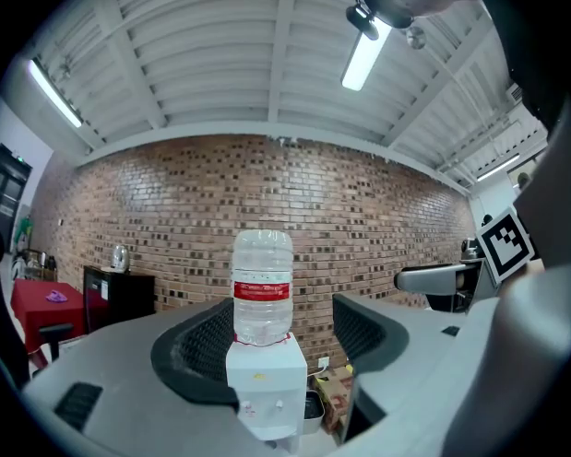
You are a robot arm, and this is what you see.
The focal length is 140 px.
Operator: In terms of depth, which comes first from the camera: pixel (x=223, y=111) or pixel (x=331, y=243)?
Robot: pixel (x=331, y=243)
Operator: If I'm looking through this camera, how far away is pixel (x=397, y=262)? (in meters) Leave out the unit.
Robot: 1.146
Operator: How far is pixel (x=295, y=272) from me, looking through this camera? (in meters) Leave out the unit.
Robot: 0.995
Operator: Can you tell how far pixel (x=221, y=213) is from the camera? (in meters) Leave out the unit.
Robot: 1.025
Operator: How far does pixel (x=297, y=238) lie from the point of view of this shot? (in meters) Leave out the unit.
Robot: 1.064
